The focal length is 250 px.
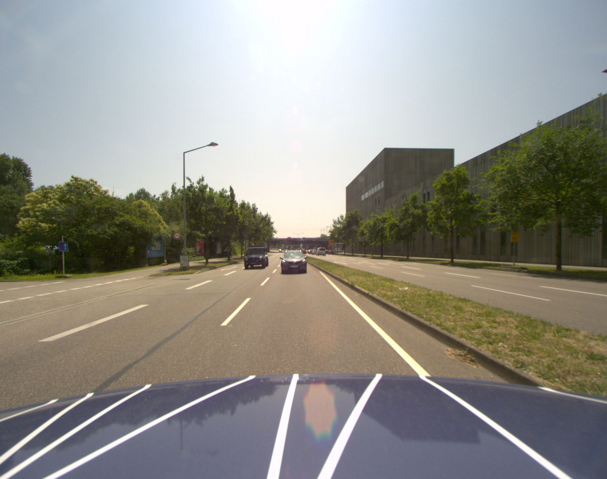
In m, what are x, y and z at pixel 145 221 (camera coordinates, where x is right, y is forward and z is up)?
(-16.62, 25.28, 1.81)

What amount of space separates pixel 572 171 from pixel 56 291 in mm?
29727

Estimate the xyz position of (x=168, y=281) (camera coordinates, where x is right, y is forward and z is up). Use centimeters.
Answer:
(-790, 1393, -249)

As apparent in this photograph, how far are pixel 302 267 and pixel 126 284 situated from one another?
10359 millimetres

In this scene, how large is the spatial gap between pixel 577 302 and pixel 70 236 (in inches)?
1168

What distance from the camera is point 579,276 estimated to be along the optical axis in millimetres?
14573

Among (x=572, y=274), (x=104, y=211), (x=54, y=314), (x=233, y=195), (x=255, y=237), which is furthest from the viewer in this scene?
(x=255, y=237)

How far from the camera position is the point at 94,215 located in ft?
71.7

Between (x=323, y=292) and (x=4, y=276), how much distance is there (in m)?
23.1

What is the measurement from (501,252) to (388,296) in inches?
1166

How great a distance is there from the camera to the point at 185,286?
12.0 metres

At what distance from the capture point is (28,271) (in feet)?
56.9

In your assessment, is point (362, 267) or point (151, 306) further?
point (362, 267)

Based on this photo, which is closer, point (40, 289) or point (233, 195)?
point (40, 289)

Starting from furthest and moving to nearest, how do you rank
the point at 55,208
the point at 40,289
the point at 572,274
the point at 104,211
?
the point at 104,211, the point at 55,208, the point at 572,274, the point at 40,289

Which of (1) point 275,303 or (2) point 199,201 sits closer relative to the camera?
(1) point 275,303

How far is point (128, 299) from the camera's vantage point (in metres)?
8.92

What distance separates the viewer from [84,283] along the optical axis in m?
13.5

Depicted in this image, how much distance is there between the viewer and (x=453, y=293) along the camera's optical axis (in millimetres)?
8888

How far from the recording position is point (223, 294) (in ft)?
31.8

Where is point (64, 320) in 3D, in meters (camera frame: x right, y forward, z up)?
(-6.30, 6.15, -2.13)

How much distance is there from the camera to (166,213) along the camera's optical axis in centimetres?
4754

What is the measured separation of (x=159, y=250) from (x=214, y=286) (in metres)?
23.7
